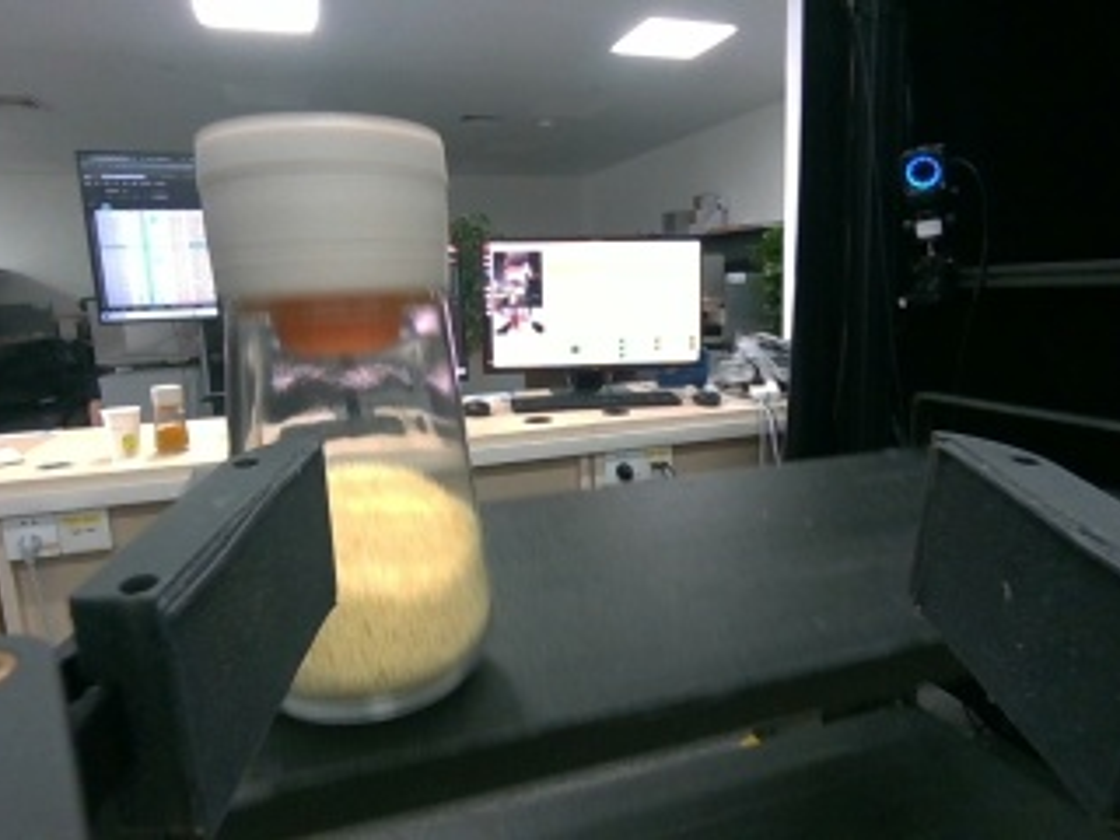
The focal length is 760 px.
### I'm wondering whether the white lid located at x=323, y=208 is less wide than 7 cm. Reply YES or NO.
YES

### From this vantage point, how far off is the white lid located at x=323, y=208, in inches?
It's roughly 6.1 in from the lens.

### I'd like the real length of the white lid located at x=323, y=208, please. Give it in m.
Probably 0.052 m.

